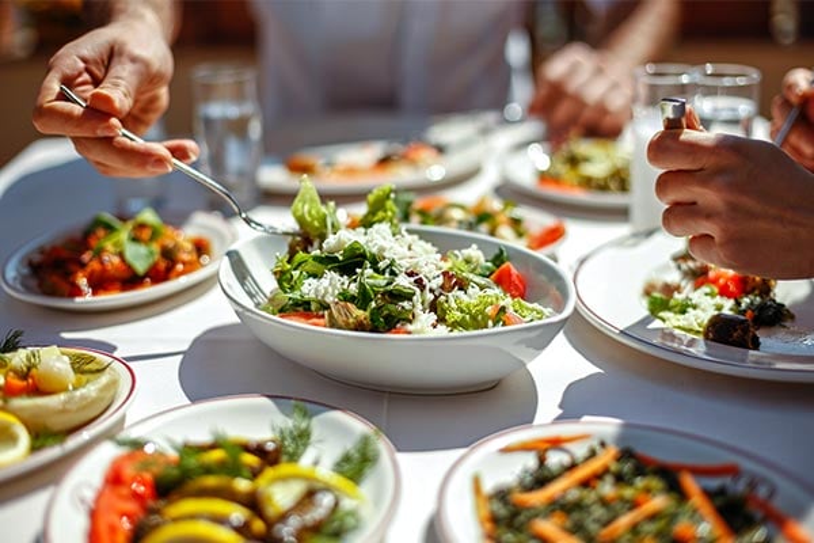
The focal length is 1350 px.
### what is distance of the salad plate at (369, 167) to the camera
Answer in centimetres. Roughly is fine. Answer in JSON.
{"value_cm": 128}

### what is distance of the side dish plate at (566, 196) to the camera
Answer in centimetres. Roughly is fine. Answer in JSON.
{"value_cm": 118}

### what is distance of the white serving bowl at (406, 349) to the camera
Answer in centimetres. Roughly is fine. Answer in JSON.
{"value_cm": 81}

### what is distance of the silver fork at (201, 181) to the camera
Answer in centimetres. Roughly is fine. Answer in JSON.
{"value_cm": 95}

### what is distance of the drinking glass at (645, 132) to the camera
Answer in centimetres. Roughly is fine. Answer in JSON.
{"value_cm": 106}

